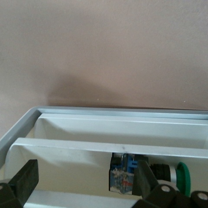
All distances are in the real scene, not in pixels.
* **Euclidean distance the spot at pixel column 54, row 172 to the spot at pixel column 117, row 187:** 82 millimetres.
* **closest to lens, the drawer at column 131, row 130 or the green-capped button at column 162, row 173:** The green-capped button.
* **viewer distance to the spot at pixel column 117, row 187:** 170 millimetres.
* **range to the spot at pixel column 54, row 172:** 204 millimetres.
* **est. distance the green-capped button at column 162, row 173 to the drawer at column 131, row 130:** 86 millimetres.
